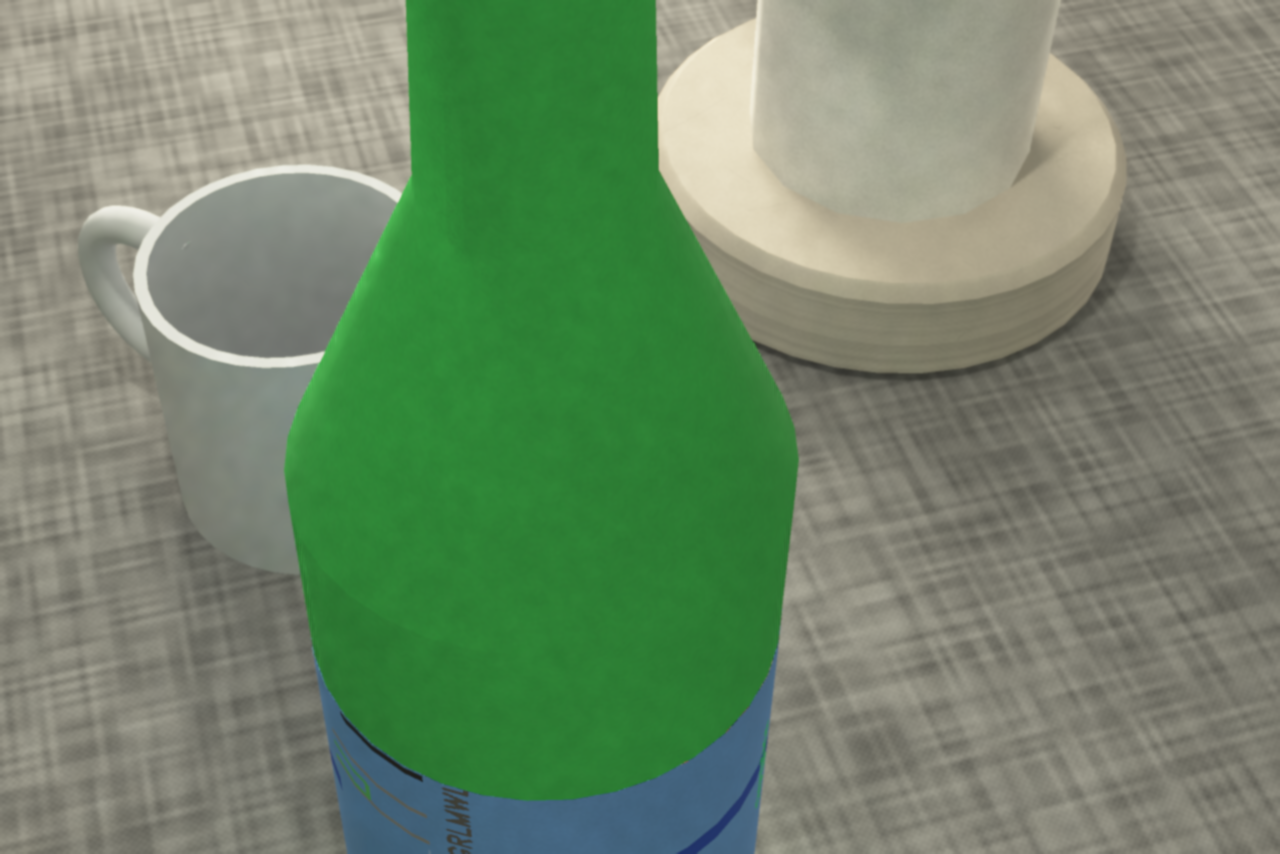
[request] ok so the spot at pixel (694,598) and the spot at pixel (318,773), which one is further away from the camera in this shot
[reply] spot at pixel (318,773)
[request] Of the spot at pixel (338,425) and the spot at pixel (278,463), which one is farther from the camera?
[reply] spot at pixel (278,463)
[request] Please tell me the depth of the spot at pixel (972,126) as seen from the camera. [cm]
[reply] 53.9
[request] how far is the spot at pixel (278,463) from the spot at pixel (338,425) in real life
[cm]
[reply] 21.7
[request] How far back from the lens is the spot at pixel (233,282)? [cm]
[reply] 52.3
[request] Can you measure the spot at pixel (592,149) to the spot at pixel (318,773)? [cm]
[reply] 27.3
[request] Guess how far the spot at pixel (592,149) is from the lens. [cm]
[reply] 23.4
